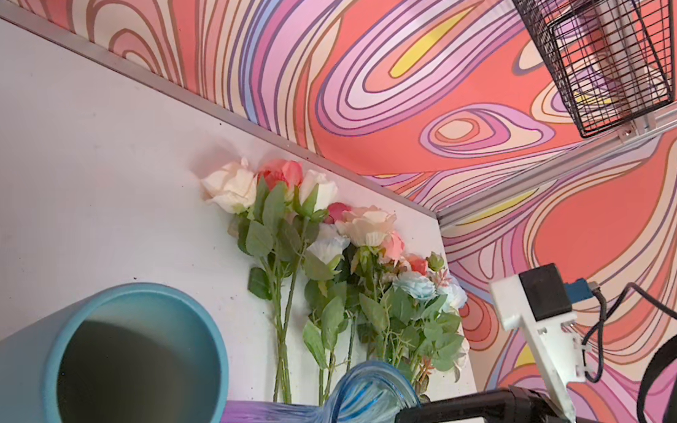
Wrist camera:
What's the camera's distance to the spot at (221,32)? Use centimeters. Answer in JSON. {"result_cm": 49.2}
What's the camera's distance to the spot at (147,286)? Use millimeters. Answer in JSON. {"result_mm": 179}
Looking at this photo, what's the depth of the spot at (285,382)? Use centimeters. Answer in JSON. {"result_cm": 47.3}
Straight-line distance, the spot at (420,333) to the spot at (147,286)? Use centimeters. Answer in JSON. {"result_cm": 50.8}
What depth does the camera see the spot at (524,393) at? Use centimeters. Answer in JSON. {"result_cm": 25.9}
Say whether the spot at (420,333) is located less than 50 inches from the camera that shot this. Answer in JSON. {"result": true}
